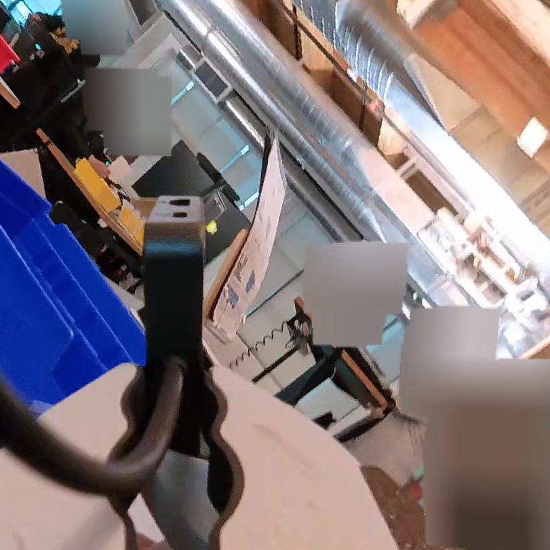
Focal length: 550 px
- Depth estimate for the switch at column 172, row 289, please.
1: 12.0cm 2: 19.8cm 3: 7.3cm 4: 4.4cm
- 1
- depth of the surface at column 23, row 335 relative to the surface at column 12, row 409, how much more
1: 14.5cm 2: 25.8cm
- 2
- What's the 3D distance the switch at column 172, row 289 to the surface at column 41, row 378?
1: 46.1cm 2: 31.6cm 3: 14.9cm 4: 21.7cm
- 4
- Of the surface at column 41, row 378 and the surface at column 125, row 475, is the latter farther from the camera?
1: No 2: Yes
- 1
